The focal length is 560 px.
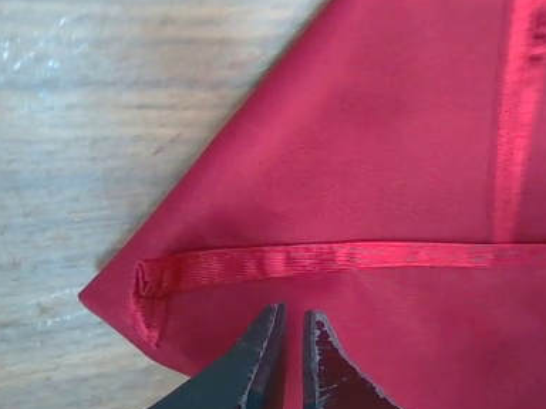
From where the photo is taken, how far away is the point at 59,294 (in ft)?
0.577

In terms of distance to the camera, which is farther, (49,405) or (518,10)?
(49,405)

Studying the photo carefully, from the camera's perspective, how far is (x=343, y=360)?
0.336 ft

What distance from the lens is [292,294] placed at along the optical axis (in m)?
0.180

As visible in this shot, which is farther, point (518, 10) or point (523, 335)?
point (523, 335)

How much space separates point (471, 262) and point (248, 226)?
80mm

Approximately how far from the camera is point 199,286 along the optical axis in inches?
6.81

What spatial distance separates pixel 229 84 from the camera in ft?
0.551

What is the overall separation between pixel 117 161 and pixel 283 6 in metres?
0.067

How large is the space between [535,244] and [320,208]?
0.081m

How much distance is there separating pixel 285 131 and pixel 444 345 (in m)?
0.099

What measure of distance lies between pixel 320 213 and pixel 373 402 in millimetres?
97

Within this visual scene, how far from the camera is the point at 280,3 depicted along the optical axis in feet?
0.539

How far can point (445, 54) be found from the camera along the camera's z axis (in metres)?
0.165

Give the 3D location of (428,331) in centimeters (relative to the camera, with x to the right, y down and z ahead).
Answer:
(5.6, 4.6, 19.3)

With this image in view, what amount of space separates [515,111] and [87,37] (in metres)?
0.132

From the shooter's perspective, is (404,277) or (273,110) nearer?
(273,110)

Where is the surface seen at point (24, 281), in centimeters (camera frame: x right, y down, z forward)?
(-7.5, 2.4, 17.4)

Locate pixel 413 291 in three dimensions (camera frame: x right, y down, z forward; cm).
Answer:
(4.9, 3.0, 18.8)

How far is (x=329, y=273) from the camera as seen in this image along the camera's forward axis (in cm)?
18.1

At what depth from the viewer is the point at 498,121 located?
176 mm
